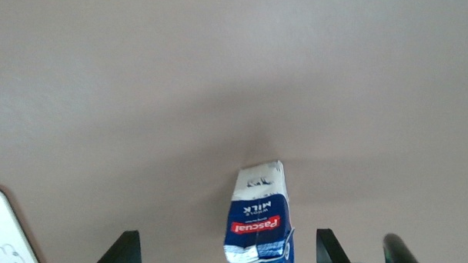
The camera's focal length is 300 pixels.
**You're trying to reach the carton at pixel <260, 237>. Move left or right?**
right

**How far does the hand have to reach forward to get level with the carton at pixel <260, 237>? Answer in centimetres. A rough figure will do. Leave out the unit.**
10

